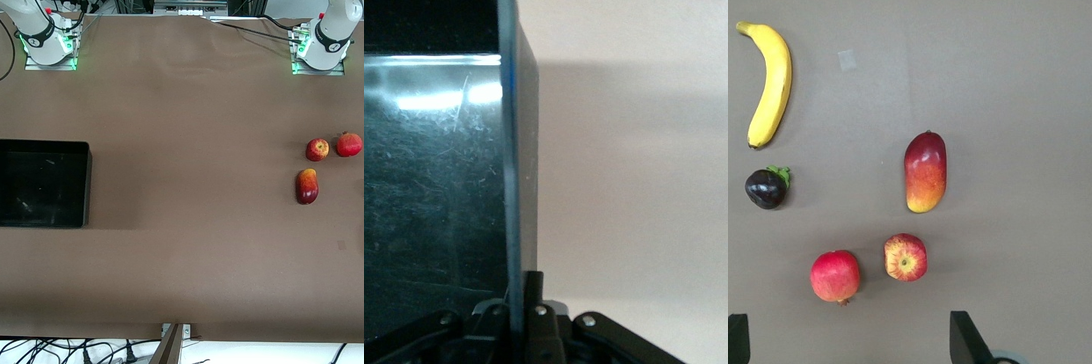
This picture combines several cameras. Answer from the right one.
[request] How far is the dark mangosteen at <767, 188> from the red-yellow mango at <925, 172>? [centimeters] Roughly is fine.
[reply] The distance separating the dark mangosteen at <767, 188> and the red-yellow mango at <925, 172> is roughly 23 centimeters.
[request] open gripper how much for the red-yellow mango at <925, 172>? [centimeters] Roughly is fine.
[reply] The real-world width of the red-yellow mango at <925, 172> is close to 6 centimeters.
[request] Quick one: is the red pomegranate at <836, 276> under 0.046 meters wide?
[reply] no
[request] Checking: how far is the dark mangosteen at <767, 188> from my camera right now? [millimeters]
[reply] From the lens, the dark mangosteen at <767, 188> is about 504 millimeters away.
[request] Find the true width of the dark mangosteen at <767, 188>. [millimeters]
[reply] The dark mangosteen at <767, 188> has a width of 64 millimeters.
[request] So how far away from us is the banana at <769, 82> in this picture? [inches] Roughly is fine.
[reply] The camera sees the banana at <769, 82> at a depth of 20 inches.
